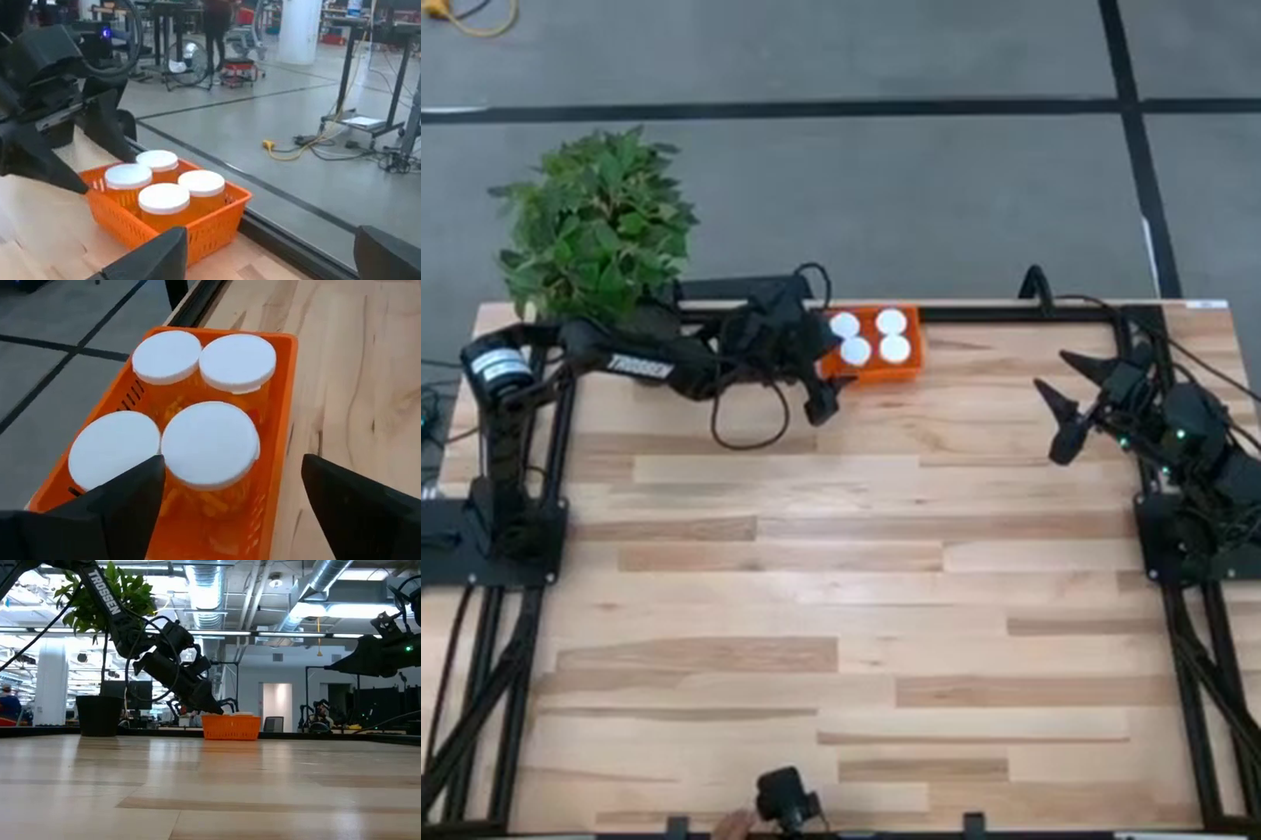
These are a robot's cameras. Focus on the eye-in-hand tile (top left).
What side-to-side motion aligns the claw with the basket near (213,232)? Left 0.033 meters
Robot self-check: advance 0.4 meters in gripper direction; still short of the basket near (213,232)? No
